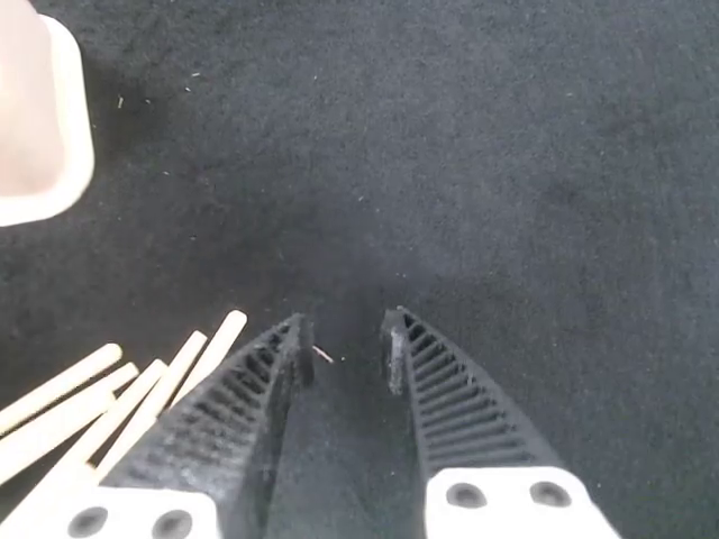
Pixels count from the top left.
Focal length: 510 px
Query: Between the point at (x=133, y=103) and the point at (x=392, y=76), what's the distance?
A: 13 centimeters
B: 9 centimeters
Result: B: 9 centimeters
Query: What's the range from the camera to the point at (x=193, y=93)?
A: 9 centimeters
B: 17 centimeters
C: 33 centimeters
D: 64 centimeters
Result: B: 17 centimeters
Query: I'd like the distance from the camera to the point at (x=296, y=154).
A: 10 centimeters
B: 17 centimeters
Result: B: 17 centimeters
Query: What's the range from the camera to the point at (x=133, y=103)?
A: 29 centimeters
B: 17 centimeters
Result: B: 17 centimeters
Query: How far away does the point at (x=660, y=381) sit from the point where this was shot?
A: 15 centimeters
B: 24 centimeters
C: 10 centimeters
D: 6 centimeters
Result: A: 15 centimeters
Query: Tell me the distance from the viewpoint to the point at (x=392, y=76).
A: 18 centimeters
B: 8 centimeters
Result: A: 18 centimeters
